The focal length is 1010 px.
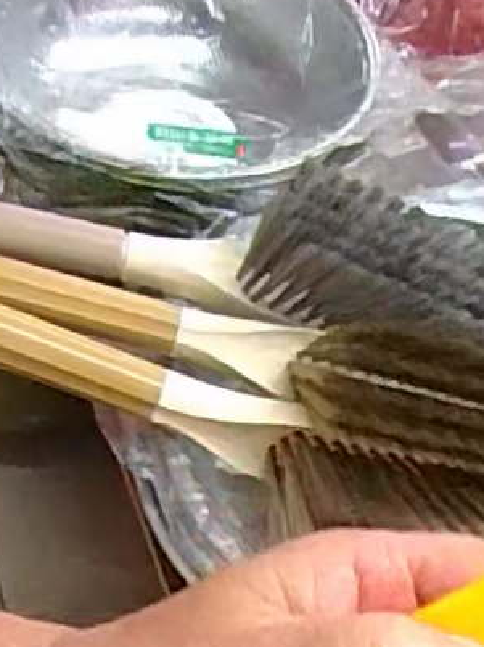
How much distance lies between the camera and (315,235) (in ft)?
1.517

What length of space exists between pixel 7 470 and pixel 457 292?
810mm

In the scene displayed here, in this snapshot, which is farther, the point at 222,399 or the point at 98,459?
the point at 98,459

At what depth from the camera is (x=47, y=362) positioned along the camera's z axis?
1.444 feet

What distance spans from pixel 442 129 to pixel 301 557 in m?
0.580

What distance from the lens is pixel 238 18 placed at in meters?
0.725

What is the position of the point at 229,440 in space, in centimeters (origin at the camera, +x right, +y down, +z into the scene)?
(-0.6, 5.3, 46.0)

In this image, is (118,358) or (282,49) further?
(282,49)

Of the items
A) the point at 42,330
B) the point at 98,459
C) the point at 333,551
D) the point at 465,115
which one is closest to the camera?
the point at 333,551

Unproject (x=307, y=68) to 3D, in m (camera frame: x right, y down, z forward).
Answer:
(0.046, -0.175, 0.699)

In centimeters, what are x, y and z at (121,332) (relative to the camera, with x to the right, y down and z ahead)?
(-5.7, 0.4, 47.8)

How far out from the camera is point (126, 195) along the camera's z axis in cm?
55.5

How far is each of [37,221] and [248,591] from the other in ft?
0.990

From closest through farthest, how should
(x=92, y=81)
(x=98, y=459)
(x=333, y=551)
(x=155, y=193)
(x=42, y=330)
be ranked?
(x=333, y=551), (x=42, y=330), (x=155, y=193), (x=92, y=81), (x=98, y=459)

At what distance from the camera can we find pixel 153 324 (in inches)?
18.79

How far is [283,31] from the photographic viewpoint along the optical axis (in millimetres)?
711

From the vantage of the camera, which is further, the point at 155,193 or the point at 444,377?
the point at 155,193

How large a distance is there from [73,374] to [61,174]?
0.155 metres

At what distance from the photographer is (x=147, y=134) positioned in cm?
69.7

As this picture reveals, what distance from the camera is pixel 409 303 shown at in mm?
473

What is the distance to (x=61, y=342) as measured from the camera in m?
0.445

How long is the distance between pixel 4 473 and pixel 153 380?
79.4 cm

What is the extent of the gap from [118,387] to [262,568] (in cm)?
21.3
